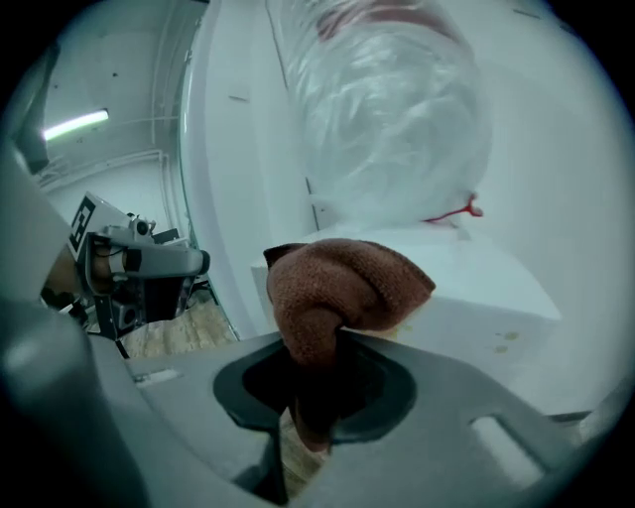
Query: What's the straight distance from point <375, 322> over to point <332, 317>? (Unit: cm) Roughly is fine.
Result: 3 centimetres
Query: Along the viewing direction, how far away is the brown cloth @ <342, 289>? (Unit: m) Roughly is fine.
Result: 0.08 metres
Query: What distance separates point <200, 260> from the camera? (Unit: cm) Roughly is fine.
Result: 12 centimetres
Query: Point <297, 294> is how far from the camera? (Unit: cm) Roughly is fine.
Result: 8 centimetres
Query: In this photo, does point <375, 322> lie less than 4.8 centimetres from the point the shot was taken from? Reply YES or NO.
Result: NO
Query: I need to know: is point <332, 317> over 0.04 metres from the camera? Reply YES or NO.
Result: YES
